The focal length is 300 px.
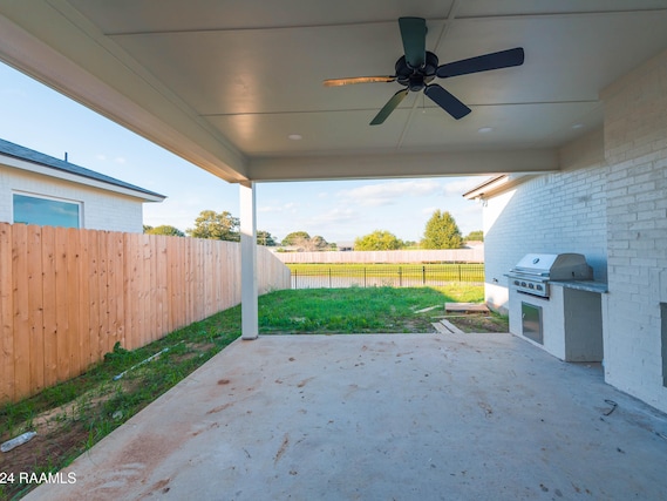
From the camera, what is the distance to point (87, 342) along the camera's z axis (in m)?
3.69

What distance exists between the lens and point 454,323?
5768 millimetres

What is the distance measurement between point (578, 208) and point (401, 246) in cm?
2892

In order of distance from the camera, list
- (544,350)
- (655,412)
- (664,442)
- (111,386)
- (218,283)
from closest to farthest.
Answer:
1. (664,442)
2. (655,412)
3. (111,386)
4. (544,350)
5. (218,283)

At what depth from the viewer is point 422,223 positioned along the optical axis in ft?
101

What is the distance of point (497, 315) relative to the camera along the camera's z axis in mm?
6411

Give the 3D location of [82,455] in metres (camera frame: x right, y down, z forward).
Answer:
(-1.73, 1.43, 2.17)

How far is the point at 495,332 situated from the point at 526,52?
4231 millimetres

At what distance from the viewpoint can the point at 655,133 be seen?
8.07ft

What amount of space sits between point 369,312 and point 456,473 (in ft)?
16.2

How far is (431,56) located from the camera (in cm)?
211

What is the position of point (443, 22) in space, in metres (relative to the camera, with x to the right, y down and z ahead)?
(0.75, -1.54, 1.99)

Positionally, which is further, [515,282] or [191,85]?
[515,282]

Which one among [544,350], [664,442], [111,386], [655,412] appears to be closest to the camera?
[664,442]

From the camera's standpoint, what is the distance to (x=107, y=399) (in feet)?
9.84

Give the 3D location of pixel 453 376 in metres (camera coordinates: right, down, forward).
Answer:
(1.36, 1.41, 3.30)

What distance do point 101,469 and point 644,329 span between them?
14.5 feet

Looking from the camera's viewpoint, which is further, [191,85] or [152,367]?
[152,367]

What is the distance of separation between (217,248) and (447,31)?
6336mm

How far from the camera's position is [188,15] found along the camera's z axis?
1.96 metres

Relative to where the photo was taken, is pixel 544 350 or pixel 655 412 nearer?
pixel 655 412

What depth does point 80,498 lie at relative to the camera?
1800 mm

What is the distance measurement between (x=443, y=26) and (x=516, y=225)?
4903 millimetres
